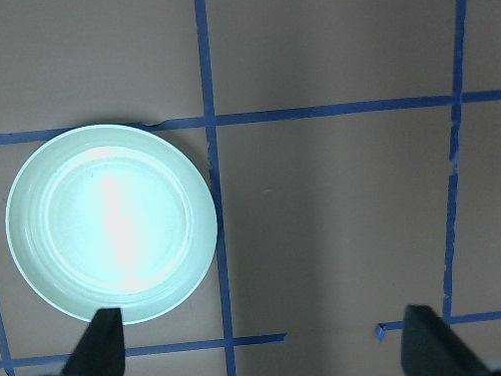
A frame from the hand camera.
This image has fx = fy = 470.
What advance is still needed to bring the fingertips level with the plate seen at column 111, row 215, in centimetres?
Answer: 29.4
Measure the sideways offset of the plate seen at column 111, row 215 from the jaws. Give it in centimetres.
Answer: 13.3 left
